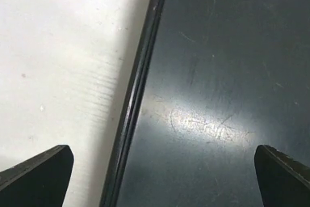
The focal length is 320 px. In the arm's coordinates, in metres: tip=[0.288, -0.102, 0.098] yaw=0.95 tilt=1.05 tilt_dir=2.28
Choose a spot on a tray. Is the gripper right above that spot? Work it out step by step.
Tray: pixel (259, 82)
Going straight down, the gripper lands at: (126, 153)
Error right in the picture ≈ 0.123 m
Error up in the picture ≈ 0.063 m
Picture right, in the arm's axes = (cos(yaw), sin(yaw)) = (cos(0.95), sin(0.95)) = (0.582, 0.813)
Picture up, in the arm's axes = (-sin(yaw), cos(yaw)) = (-0.813, 0.582)
Move = error right × picture right + error up × picture up = 0.123 × (0.582, 0.813) + 0.063 × (-0.813, 0.582) = (0.020, 0.137) m
New position = tip + move = (0.288, -0.102) + (0.020, 0.137) = (0.308, 0.035) m
Length of the move = √(0.020² + 0.137²) = 0.138 m
Lined up (within 0.02 m)? 0.138 ≥ 0.02, so no
